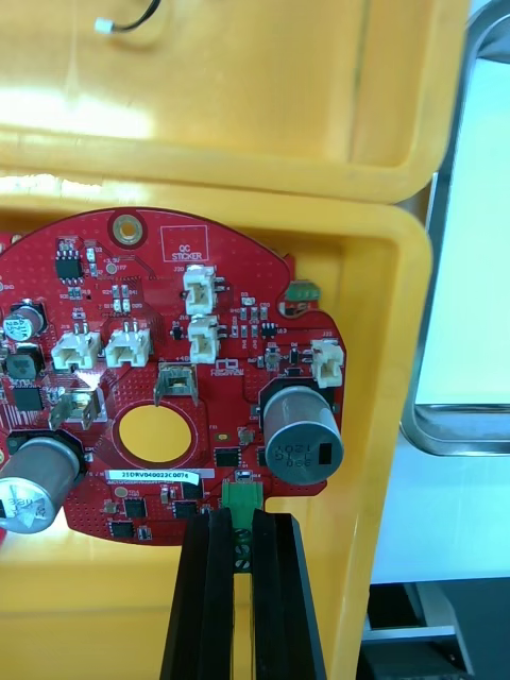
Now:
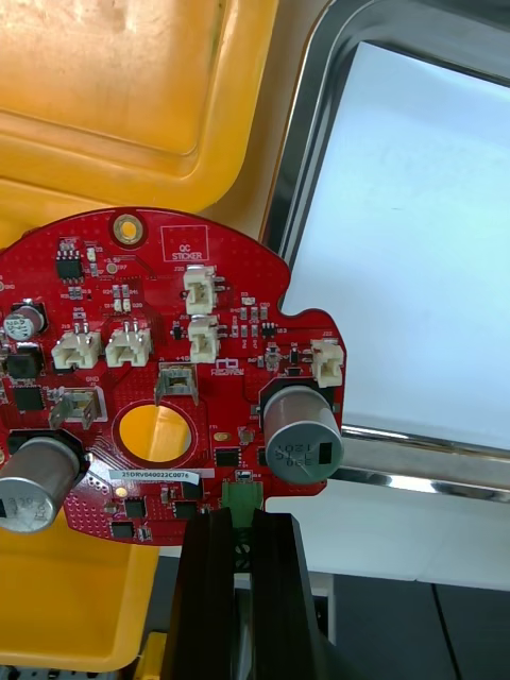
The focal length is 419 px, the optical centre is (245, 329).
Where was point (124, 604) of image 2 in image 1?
[341, 620]
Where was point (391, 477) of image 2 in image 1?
out of view
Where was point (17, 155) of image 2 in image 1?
[262, 167]
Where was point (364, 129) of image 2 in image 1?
[483, 128]
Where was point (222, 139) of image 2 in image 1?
[428, 131]
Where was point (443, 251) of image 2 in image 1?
out of view
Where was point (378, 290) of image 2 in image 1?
out of view
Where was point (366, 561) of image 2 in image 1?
out of view
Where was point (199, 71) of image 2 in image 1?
[345, 101]
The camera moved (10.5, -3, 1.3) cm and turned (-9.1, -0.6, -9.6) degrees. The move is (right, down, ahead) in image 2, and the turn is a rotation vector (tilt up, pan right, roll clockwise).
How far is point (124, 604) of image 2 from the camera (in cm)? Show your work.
Match in image 1: (341, 620)
Lens distortion: small
With the camera's turn undone = (341, 620) rotated by (9.1, 0.6, 9.6) degrees = (296, 542)
Parallax in x = 296 - 124 = 172 px
Pixels from centre = 296 - 245 = 51 px
Depth = (focal length * move right - pixels from centre * move ahead) / parallax = (419 * 10.5 - 51 * 1.3) / 172 = (4399.5 - 66.3) / 172 = 4333.2 / 172 = 25.2 cm
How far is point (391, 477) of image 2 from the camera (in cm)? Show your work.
Match in image 1: out of view, so can't triangulate
Depth ~ 27.0 cm
